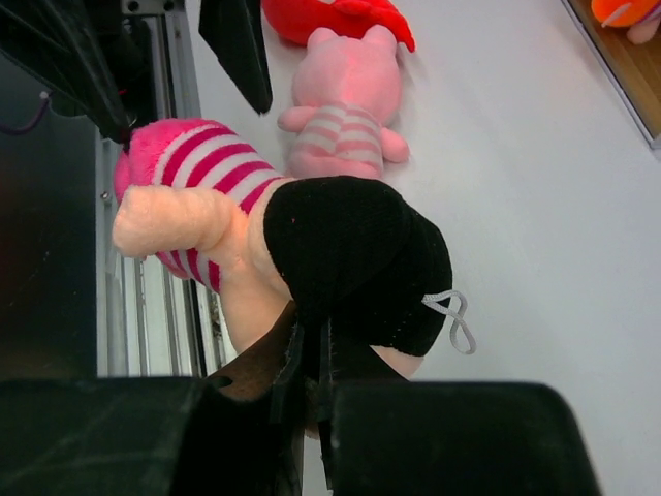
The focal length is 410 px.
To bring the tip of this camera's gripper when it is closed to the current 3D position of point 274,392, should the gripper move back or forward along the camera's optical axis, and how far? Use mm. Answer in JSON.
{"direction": "back", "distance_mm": 84}

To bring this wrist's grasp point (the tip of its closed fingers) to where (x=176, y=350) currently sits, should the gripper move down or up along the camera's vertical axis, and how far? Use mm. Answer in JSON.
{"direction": "down", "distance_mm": 73}

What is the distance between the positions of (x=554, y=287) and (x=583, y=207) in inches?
3.60

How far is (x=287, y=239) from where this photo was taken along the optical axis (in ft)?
0.442

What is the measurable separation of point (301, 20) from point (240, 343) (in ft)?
1.421

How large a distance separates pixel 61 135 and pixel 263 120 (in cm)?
25.9

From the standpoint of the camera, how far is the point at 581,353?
336 millimetres

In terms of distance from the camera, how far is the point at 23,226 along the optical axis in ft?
1.479

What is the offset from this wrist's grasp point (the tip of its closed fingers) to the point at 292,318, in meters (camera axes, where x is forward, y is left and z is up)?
(-0.034, 0.006, 0.000)

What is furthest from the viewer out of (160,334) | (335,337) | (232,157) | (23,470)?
(160,334)

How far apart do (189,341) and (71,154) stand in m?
0.293

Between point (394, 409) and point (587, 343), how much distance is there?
1.235ft

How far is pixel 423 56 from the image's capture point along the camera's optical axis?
494 mm

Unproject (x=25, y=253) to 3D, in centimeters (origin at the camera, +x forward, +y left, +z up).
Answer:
(43.6, 33.2, -0.3)

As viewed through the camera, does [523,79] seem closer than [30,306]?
No

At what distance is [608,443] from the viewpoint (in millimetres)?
308

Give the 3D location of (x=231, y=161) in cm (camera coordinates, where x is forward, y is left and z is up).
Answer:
(17.1, 4.2, 3.7)

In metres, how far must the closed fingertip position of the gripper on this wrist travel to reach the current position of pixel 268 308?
0.021

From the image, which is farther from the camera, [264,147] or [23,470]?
[264,147]

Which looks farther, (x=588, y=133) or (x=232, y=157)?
(x=588, y=133)

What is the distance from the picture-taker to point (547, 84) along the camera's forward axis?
456mm

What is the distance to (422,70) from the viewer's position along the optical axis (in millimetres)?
484

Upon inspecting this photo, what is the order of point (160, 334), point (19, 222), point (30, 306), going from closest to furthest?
point (160, 334) < point (30, 306) < point (19, 222)

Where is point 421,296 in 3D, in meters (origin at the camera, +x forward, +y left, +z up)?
(0.149, -0.032, -0.016)

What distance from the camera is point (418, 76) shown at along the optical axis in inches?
18.93

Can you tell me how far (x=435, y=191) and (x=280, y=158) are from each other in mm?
172

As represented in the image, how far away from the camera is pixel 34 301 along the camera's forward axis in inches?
16.18
